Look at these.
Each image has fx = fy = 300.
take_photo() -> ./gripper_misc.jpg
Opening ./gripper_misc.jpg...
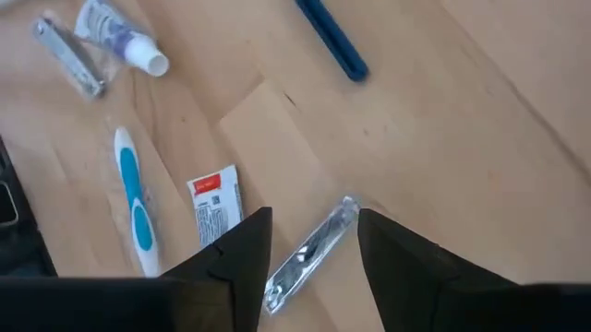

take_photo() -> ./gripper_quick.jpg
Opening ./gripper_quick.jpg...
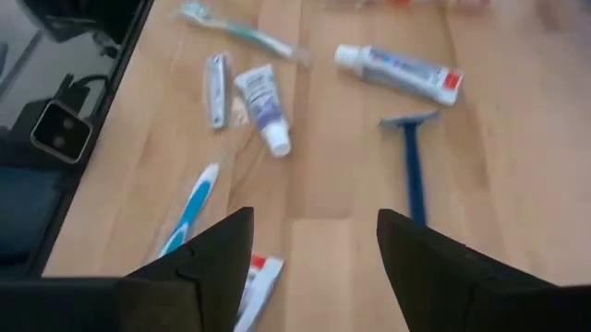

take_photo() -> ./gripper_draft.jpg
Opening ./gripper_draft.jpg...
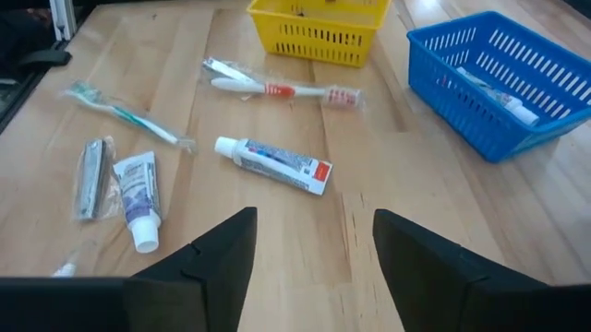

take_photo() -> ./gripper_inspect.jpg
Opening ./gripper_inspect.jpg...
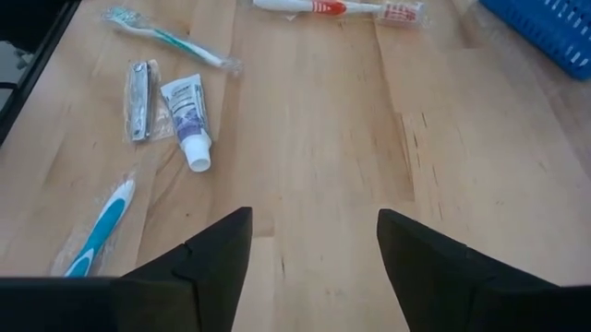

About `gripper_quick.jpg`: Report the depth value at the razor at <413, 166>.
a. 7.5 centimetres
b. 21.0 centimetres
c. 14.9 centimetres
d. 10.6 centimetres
b. 21.0 centimetres
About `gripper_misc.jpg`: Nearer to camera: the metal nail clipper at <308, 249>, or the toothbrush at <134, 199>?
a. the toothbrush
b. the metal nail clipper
b. the metal nail clipper
